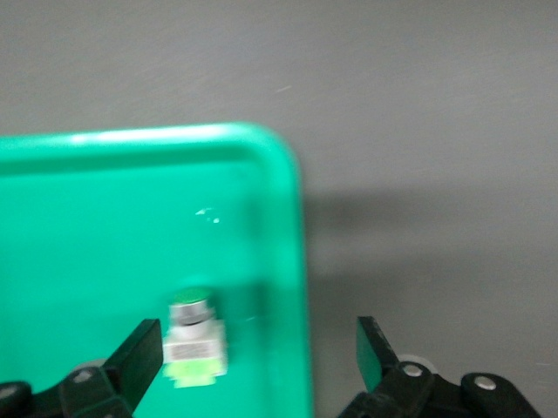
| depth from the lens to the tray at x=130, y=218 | 0.240 m |
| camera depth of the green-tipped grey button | 0.229 m |
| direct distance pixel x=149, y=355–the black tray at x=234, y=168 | Black tray not found |
